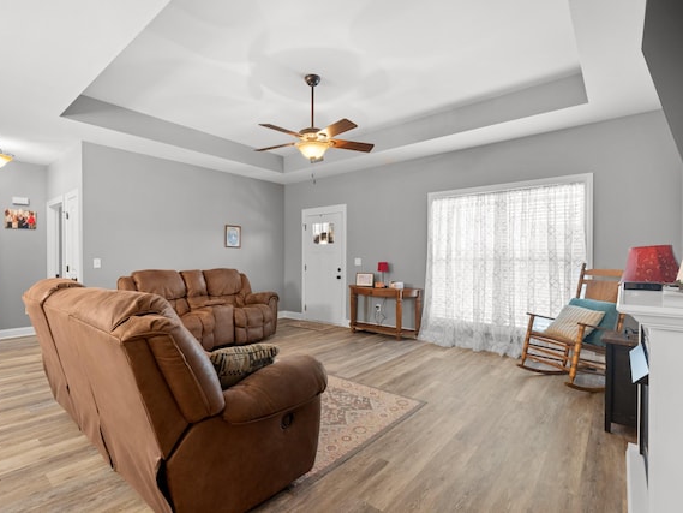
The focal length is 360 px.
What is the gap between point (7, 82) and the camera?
297 centimetres

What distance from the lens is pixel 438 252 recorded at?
501 centimetres

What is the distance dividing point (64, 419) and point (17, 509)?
1.05 metres

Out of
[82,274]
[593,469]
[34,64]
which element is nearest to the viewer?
[593,469]

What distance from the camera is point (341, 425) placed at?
8.30ft

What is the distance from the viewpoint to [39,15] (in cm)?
217

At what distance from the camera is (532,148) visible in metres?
4.33

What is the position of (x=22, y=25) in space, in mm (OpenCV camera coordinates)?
(-2072, -1494, 2266)

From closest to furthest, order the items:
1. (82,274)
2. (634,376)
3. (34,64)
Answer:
1. (634,376)
2. (34,64)
3. (82,274)

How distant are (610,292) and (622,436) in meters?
1.65

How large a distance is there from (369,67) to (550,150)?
7.68 ft

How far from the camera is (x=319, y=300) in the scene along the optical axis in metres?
6.47

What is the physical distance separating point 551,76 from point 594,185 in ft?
4.08

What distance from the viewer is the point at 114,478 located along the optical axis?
6.23 ft

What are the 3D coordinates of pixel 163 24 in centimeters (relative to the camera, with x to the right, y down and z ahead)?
(-132, -172, 264)

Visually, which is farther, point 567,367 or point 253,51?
point 567,367

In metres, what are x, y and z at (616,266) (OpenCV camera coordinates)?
(2.84, 0.10, 3.87)

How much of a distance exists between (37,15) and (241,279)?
3.96 meters

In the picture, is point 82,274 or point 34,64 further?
point 82,274

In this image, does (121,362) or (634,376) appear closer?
(121,362)

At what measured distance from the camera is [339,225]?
6191mm

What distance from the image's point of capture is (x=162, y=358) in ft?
4.08

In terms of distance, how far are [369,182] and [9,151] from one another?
5194 mm
